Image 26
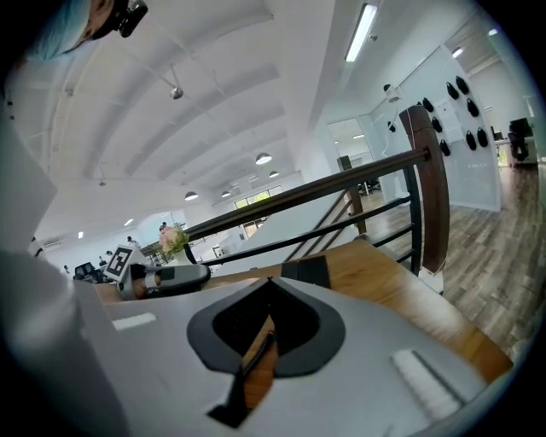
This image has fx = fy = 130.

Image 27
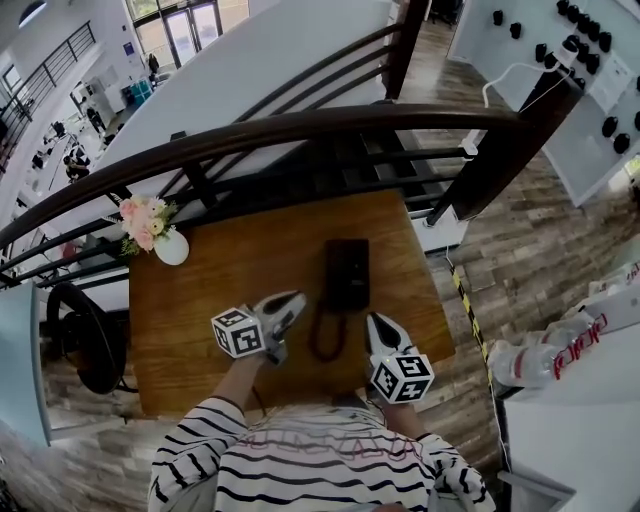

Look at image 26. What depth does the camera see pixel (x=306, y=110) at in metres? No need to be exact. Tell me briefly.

That's 2.0 m.

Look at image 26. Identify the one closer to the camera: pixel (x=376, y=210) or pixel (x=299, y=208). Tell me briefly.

That would be pixel (x=376, y=210).

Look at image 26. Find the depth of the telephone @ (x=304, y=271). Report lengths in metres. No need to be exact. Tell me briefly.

Depth: 0.3 m.

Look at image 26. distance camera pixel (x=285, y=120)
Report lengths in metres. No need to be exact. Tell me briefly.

Its depth is about 4.0 m.

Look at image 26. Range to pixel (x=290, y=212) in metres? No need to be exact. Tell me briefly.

It's 2.2 m away.

